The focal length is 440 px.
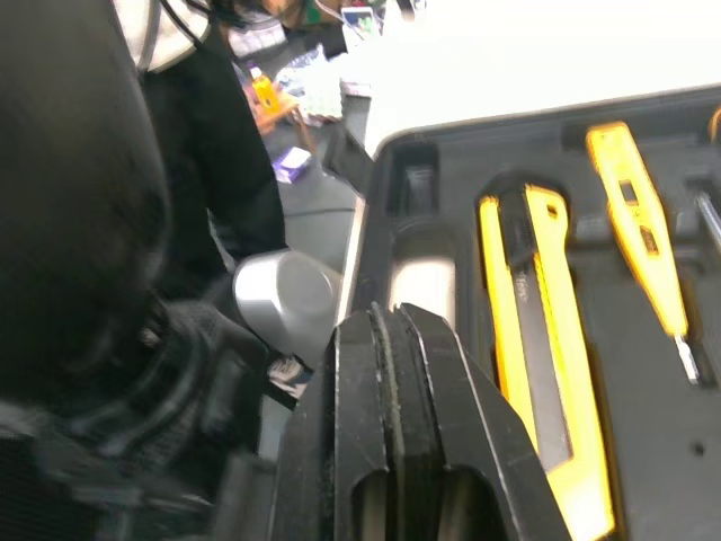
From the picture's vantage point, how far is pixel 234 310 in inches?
14.49

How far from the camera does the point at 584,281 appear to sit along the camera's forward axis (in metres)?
0.159

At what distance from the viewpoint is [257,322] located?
370mm

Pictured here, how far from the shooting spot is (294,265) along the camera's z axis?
0.394m

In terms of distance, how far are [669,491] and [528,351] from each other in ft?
0.169

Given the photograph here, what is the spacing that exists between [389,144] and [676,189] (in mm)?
126

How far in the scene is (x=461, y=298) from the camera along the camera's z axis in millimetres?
169

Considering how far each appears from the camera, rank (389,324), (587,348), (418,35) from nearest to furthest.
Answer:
(389,324), (587,348), (418,35)

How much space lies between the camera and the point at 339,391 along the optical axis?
65 millimetres

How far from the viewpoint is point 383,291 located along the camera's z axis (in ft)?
0.589

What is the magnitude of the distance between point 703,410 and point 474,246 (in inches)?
3.62

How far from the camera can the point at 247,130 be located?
0.697 m

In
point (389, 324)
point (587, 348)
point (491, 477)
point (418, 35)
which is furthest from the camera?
point (418, 35)

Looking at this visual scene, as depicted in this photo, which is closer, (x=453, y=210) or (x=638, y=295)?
(x=638, y=295)

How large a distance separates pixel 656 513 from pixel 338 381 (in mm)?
99

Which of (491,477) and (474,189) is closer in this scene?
(491,477)

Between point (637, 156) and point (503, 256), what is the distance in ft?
0.256

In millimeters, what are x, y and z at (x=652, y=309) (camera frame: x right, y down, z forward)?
(98, 12, 145)

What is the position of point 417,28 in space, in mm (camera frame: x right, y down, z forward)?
(50, -213, 382)

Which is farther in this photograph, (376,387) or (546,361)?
(546,361)

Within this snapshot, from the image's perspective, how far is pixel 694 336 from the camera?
137mm

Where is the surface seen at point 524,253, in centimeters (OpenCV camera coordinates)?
(6.4, -0.8, 17.1)
